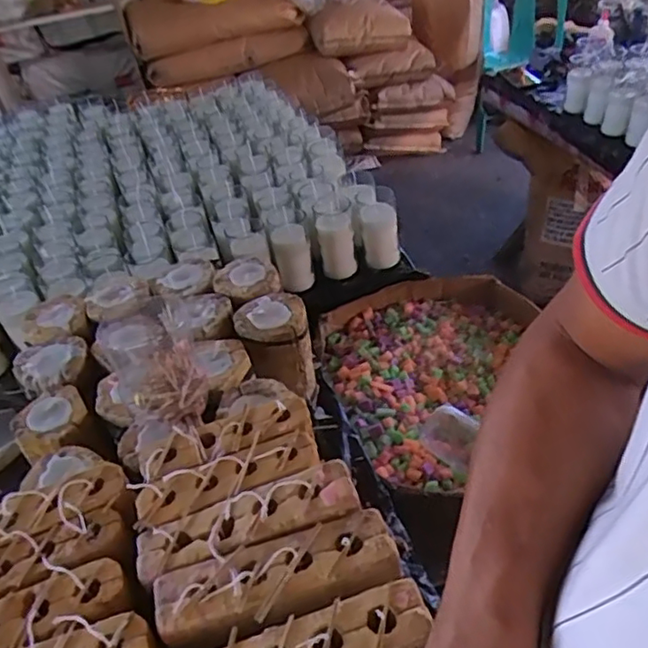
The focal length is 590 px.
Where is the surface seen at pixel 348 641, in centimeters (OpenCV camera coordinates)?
(1.6, 21.4, 39.5)

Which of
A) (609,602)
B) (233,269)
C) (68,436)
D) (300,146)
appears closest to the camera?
(609,602)

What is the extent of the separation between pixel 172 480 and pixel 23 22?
225.9 cm

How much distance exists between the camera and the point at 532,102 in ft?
5.450

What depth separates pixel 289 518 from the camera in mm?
469

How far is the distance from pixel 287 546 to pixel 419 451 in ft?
1.354

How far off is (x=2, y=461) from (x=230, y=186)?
0.601 metres

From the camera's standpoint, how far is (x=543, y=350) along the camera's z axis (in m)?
0.378

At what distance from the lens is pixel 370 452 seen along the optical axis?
0.824m

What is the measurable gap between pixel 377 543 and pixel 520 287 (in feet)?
5.482

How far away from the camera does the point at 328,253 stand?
100.1 cm

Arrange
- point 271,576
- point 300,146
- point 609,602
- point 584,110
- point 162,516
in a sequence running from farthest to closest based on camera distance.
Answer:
point 584,110, point 300,146, point 162,516, point 271,576, point 609,602

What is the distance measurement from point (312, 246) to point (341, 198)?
0.334 ft

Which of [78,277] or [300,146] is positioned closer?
[78,277]

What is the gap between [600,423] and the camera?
0.364 m

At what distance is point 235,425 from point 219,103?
3.571 ft

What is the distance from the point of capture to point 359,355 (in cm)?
96.3

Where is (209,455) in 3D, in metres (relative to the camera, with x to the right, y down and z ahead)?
(-0.104, 0.120, 0.533)

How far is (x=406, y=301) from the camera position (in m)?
1.069

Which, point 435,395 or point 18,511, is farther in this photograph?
point 435,395

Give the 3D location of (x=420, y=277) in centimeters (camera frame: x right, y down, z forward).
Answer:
(17.4, -8.3, 105.2)

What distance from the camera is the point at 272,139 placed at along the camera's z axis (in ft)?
4.139

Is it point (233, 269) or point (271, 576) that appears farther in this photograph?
point (233, 269)
